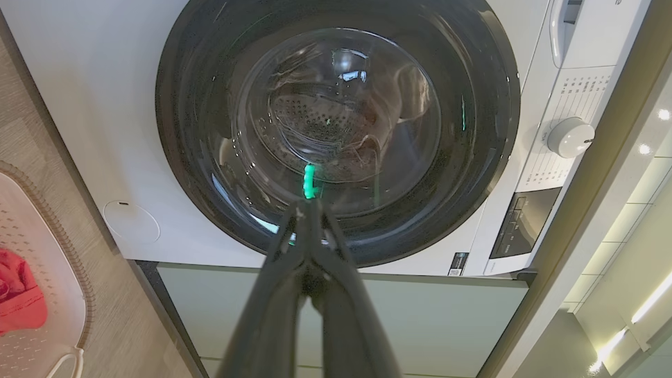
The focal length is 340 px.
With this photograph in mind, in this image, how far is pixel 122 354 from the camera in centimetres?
75.7

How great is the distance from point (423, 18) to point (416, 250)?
1.137ft

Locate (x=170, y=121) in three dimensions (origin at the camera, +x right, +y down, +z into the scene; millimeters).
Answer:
(-226, -92, 443)

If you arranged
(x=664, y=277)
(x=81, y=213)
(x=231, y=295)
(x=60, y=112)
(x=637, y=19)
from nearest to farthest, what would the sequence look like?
(x=637, y=19)
(x=60, y=112)
(x=81, y=213)
(x=231, y=295)
(x=664, y=277)

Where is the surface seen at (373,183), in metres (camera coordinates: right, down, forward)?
(0.058, -0.009, 0.538)

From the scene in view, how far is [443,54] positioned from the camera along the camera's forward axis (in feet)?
1.25

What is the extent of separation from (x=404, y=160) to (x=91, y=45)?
18.28 inches

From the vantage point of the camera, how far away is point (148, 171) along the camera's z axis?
1.775 ft

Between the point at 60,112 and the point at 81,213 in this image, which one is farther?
the point at 81,213

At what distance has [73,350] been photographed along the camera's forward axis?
42.2cm

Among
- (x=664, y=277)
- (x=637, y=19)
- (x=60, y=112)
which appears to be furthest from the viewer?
(x=664, y=277)

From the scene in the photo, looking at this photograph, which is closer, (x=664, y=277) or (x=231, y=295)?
(x=231, y=295)

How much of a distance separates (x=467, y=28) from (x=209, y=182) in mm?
397

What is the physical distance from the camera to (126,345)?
770mm

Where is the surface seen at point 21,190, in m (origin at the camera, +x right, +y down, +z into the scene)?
(-0.343, 0.003, 0.342)

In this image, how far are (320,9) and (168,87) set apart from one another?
0.709 ft

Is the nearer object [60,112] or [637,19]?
[637,19]

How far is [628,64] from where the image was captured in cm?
41.1

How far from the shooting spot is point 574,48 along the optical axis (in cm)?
38.8

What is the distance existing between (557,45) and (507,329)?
0.64m

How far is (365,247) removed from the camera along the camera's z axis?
1.866 ft

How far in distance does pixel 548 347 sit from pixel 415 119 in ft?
4.71

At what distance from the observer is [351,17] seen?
0.39 metres
